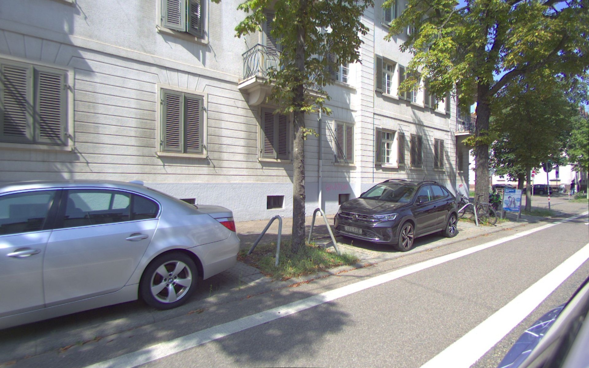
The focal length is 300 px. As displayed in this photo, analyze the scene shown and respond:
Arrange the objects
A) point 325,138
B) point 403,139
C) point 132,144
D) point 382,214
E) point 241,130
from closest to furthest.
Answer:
point 382,214
point 132,144
point 241,130
point 325,138
point 403,139

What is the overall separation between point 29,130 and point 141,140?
2.28 metres

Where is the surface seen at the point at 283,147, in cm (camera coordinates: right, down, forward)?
(-27, -118, 1114)

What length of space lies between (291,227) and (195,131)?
3.94 m

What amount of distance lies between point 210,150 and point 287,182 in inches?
124

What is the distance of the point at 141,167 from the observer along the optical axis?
26.7ft

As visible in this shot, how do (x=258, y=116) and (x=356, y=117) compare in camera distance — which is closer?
(x=258, y=116)

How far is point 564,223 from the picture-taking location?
11397mm

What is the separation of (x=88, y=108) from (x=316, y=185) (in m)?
7.76

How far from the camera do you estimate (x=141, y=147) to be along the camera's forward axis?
8112 mm

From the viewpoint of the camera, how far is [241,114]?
9.97 m

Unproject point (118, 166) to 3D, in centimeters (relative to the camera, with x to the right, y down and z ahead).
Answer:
(-440, -35, 779)

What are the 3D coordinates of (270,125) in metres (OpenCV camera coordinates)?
(-0.72, -1.84, 10.66)

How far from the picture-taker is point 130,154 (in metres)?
7.95

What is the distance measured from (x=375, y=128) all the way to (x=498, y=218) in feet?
19.6

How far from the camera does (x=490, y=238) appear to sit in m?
8.29

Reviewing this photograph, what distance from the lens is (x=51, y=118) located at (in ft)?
22.7

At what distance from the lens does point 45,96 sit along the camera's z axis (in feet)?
22.5

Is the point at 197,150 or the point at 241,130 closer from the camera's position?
the point at 197,150

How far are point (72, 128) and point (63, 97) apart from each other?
71 cm

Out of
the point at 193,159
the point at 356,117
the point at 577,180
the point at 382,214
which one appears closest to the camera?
the point at 382,214

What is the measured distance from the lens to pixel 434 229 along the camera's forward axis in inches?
296

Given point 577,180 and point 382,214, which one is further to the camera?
point 577,180
